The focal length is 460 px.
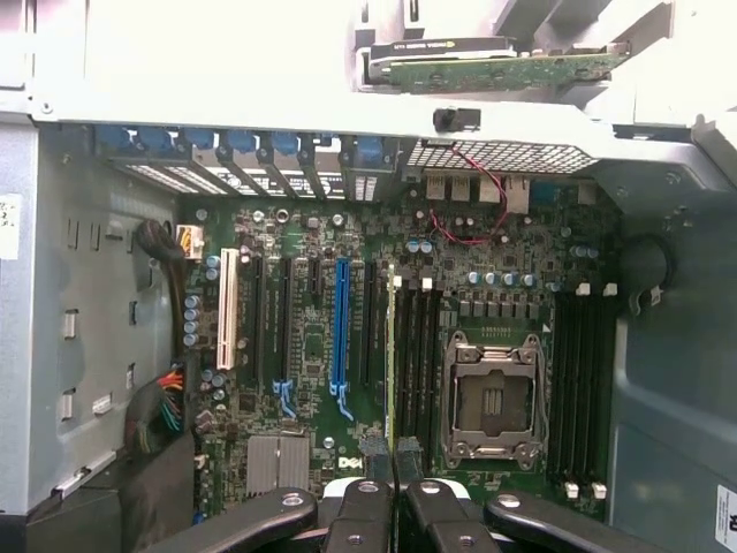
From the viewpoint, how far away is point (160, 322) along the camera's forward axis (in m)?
0.313

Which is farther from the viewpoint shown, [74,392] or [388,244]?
[388,244]

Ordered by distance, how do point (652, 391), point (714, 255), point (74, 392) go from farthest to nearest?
point (652, 391) → point (714, 255) → point (74, 392)

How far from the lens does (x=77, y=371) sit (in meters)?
0.221

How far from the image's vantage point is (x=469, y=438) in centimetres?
33.5

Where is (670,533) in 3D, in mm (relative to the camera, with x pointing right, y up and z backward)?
(188, -156, -278)

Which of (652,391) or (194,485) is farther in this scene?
(194,485)

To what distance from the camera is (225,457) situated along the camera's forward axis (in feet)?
1.104

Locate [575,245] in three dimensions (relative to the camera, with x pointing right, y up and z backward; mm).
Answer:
(157, 27, -341)

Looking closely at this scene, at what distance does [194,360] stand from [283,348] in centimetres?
6.4

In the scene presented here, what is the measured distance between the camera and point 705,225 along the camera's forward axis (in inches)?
10.16

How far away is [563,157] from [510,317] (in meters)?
0.126

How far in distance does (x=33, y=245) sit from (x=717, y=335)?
1.133 feet

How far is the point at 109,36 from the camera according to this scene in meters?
0.346

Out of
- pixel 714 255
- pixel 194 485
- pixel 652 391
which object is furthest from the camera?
pixel 194 485

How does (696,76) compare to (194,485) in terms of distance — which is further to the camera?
(194,485)

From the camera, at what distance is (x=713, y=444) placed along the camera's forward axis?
9.75 inches

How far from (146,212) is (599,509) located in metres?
0.390

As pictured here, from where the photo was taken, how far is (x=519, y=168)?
0.295 m

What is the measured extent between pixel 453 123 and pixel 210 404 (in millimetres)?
265

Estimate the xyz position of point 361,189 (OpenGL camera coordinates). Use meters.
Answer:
(-0.004, 0.057, -0.281)

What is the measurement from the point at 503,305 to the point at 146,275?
24.8 centimetres

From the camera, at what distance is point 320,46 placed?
35.1 centimetres
